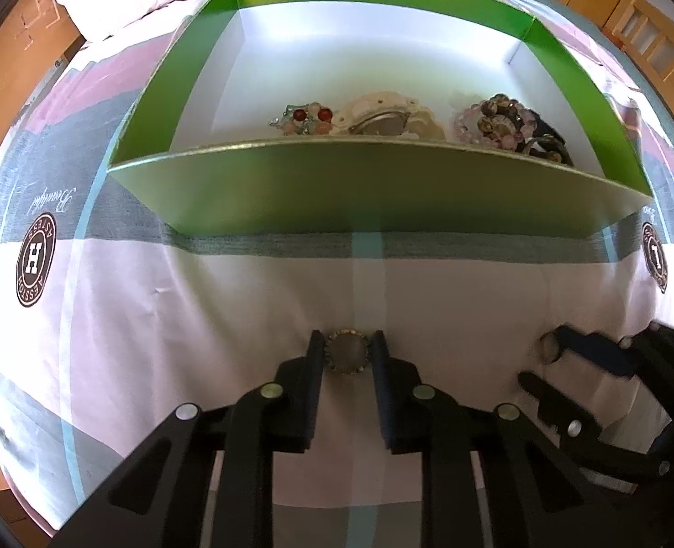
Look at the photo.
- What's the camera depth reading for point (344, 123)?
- Depth: 12 cm.
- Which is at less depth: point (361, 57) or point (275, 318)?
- Point (275, 318), by the look of it.
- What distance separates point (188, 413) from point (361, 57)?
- approx 25 cm
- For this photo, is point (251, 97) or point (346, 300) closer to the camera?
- Point (346, 300) is the nearer one.
